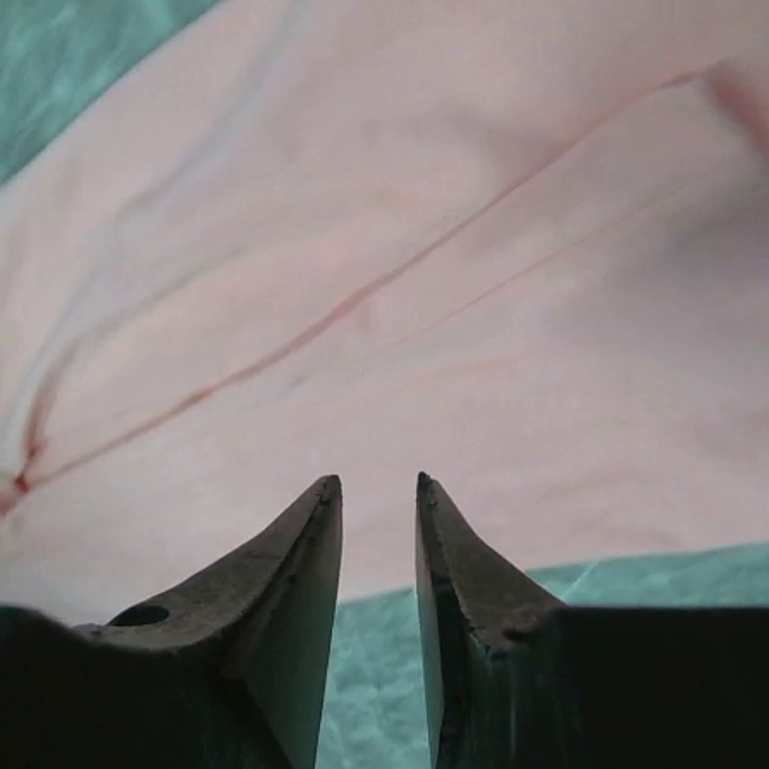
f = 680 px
Is the pink cloth located at (503, 248) less than 18 centimeters away from the gripper tips or not?
a) Yes
b) No

a)

